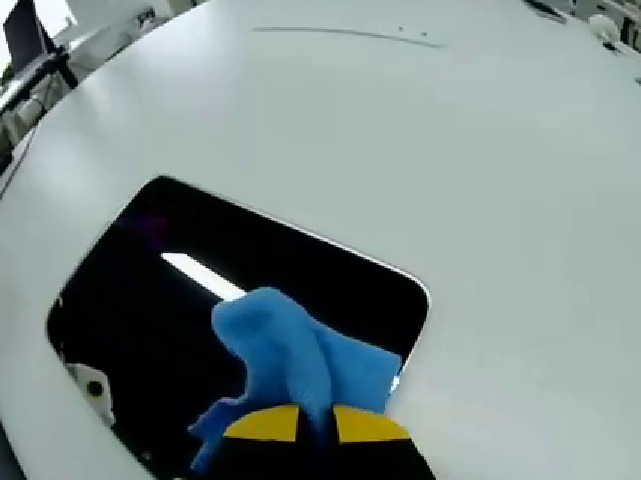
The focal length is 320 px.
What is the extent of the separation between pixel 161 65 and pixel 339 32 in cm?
28.7

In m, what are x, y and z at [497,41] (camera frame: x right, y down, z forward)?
(0.247, -0.280, 0.327)

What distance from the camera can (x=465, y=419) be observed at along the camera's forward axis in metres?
0.118

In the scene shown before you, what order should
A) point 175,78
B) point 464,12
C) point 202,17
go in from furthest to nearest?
1. point 202,17
2. point 464,12
3. point 175,78

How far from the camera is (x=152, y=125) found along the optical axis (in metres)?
0.297

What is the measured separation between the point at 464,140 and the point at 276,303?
18.6cm

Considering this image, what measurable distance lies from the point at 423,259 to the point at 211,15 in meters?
0.732

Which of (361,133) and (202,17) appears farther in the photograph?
(202,17)

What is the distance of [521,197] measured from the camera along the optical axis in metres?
0.181

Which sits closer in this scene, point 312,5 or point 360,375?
point 360,375

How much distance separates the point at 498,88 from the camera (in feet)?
0.836

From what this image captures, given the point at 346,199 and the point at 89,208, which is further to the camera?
the point at 89,208

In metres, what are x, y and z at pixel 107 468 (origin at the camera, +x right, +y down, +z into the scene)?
(-0.123, 0.131, 0.117)

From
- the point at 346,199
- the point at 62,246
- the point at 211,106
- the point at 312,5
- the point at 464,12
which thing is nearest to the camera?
the point at 346,199

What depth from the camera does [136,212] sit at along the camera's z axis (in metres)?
0.214

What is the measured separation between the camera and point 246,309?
0.393 feet

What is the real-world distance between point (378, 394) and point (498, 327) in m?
0.076

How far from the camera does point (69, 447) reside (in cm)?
12.3

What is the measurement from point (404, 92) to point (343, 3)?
0.356 m

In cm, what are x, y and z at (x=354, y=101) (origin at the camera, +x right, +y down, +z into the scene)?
(3.0, -12.0, 25.6)

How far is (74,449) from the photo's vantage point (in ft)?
0.402

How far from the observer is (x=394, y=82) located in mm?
270

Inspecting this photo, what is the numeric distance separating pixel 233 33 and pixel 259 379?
524 millimetres
